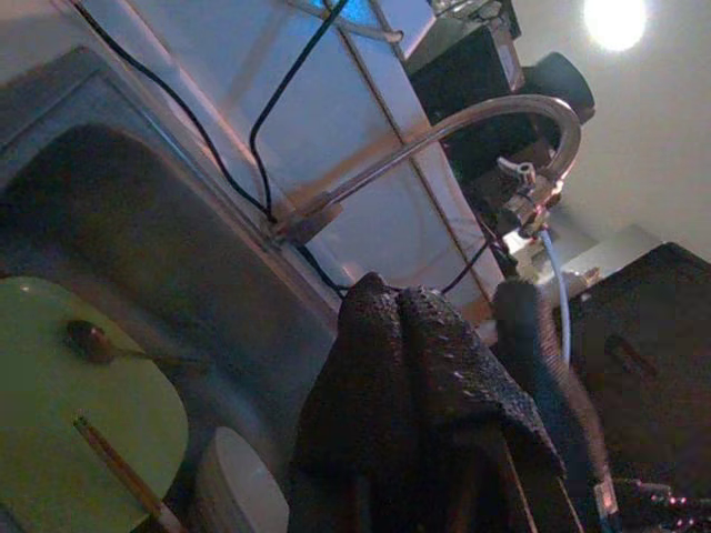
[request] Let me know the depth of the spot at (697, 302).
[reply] around 20.4 inches
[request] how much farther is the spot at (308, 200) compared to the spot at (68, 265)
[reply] around 6.0 inches
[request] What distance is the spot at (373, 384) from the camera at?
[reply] around 2.5 inches
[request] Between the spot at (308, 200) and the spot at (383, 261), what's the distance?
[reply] around 6.6 inches
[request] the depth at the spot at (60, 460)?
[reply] around 12.9 inches
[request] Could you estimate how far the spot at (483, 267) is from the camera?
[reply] around 26.3 inches
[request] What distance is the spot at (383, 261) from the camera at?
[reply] around 26.8 inches
